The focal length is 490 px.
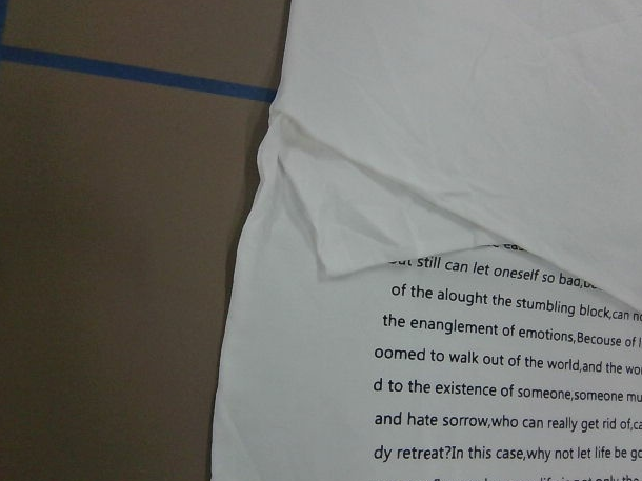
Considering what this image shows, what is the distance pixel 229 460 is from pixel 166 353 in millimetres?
76

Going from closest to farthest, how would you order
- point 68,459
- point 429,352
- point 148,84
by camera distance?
point 68,459 → point 148,84 → point 429,352

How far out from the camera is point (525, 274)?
0.384 metres

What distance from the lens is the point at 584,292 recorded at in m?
0.399

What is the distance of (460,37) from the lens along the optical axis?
15.57 inches

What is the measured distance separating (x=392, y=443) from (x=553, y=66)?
336 mm

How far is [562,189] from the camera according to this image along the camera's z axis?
0.405m

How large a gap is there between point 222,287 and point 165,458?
10.7 centimetres

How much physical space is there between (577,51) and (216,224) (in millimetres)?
353

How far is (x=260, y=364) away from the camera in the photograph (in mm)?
311

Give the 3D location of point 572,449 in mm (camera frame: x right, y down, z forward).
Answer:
(194, 162, 377)

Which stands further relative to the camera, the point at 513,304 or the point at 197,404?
the point at 513,304

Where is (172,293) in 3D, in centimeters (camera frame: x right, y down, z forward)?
(-9.2, 3.3, 30.3)

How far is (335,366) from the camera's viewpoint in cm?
32.7

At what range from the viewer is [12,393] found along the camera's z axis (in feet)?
0.886

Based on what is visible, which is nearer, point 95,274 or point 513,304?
point 95,274

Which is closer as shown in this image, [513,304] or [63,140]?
[63,140]

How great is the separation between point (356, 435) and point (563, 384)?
0.176 m

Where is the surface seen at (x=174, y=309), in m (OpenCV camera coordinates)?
(-0.091, 0.043, 0.302)

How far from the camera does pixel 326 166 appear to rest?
34.4cm

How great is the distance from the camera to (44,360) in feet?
0.909

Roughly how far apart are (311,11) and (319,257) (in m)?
0.180

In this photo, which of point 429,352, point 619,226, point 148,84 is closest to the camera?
point 148,84
